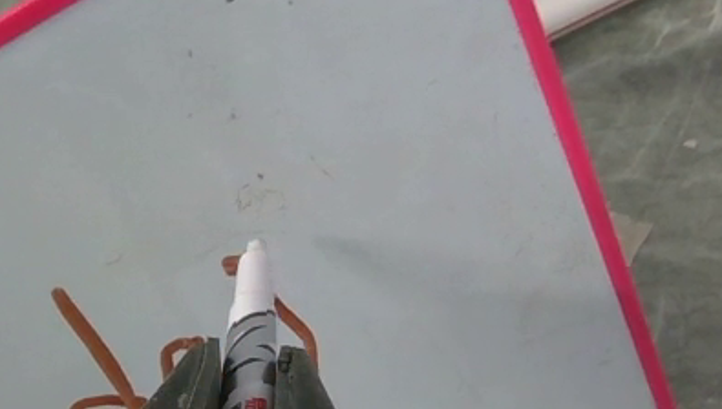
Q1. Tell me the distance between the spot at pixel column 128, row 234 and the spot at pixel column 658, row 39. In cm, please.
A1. 33.0

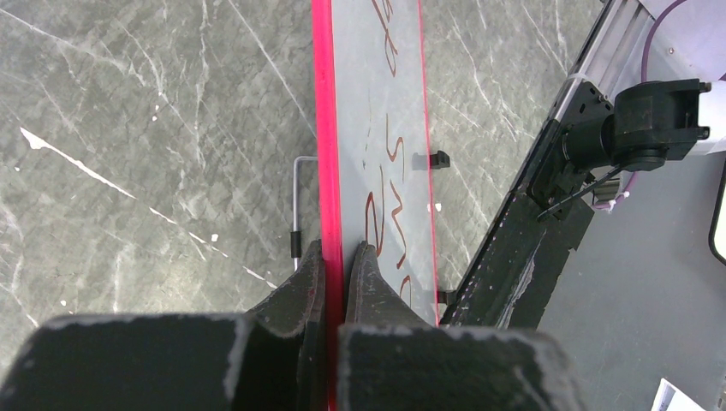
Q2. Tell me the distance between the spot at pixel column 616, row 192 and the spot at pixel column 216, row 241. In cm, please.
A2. 52.9

